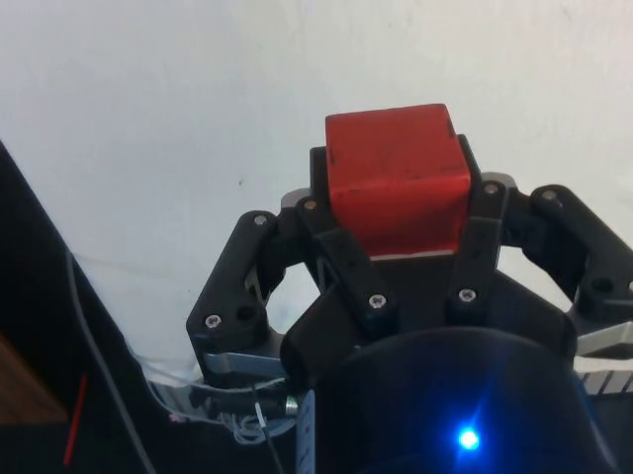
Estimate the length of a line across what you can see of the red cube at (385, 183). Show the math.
True size ≈ 4.1 cm
Edges: (329, 188), (471, 177)
Apparent size = √((471 − 329)² + (188 − 177)²) = 142 px
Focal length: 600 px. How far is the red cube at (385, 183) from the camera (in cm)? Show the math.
Distance from the camera = focal length × true size ÷ apparent size = 600 × 4.1 ÷ 142 = 17.3 cm
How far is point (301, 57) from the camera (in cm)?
53.3
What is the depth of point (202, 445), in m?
1.09
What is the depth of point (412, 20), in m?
0.51
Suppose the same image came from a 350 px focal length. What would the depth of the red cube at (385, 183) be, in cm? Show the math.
Distance from the camera = focal length × true size ÷ apparent size = 350 × 4.1 ÷ 142 = 10.1 cm
